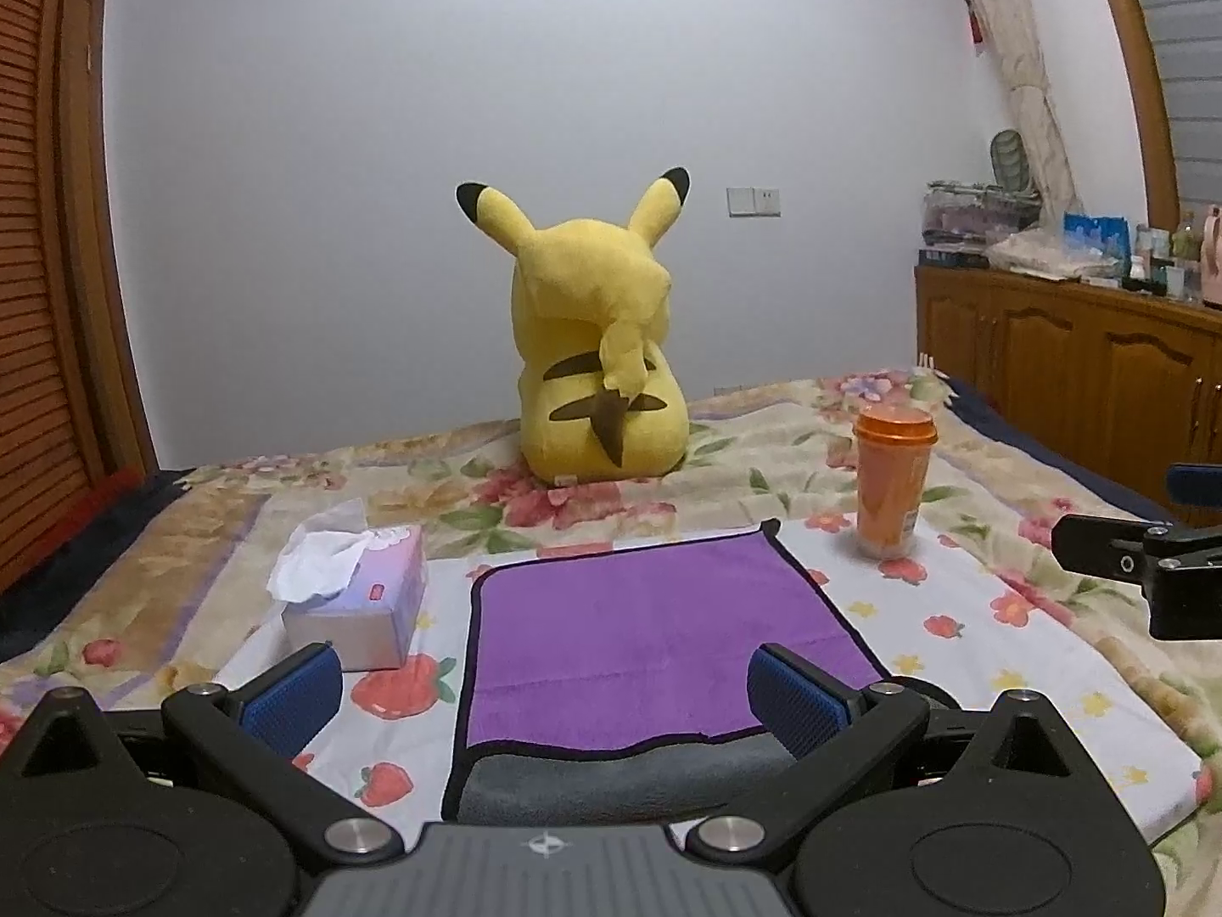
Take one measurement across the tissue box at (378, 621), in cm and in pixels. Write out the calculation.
Actual size ≈ 7.5 cm
Opposite edges: (350, 580), (405, 660)
Size in pixels = √((405 − 350)² + (660 − 580)²) = 97 px
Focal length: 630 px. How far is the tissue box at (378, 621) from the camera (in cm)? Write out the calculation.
Distance = focal length × actual size / size in pixels = 630 × 7.5 / 97 = 48.7 cm
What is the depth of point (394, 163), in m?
1.557
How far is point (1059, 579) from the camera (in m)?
0.467
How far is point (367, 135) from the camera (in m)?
1.516
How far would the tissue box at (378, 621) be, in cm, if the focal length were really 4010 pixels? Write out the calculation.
Distance = focal length × actual size / size in pixels = 4010 × 7.5 / 97 = 310.1 cm
